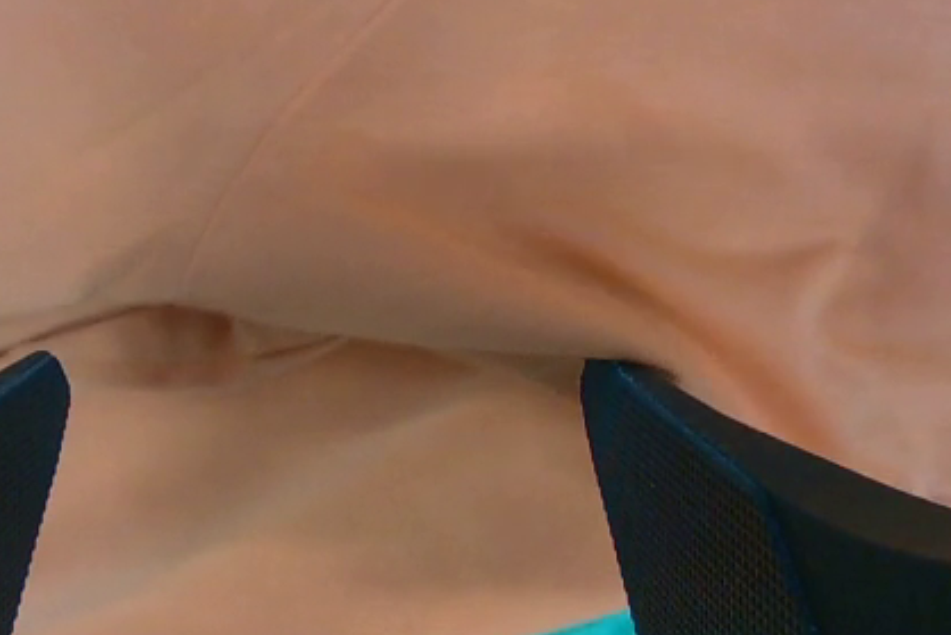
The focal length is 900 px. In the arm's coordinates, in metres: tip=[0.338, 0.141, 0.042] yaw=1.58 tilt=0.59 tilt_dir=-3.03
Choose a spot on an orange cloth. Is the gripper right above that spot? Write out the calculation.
Orange cloth: at (335, 69)
Going straight down, the gripper lands at: (330, 326)
Gap right in the picture: about 0.001 m
Gap up in the picture: about 0.048 m
Picture right, in the arm's axes = (cos(yaw), sin(yaw)) = (cos(1.58), sin(1.58)) = (-0.009, 1.000)
Picture up, in the arm's axes = (-sin(yaw), cos(yaw)) = (-1.000, -0.009)
Move = gap right * picture right + gap up * picture up = 0.001 * (-0.009, 1.000) + 0.048 * (-1.000, -0.009) = (-0.048, 0.001) m
New position = tip + move = (0.338, 0.141) + (-0.048, 0.001) = (0.290, 0.142) m
Distance to move = sqrt((-0.048)^2 + 0.001^2) = 0.048 m
Lined up (within 0.02 m)? 0.048 >= 0.02, so no
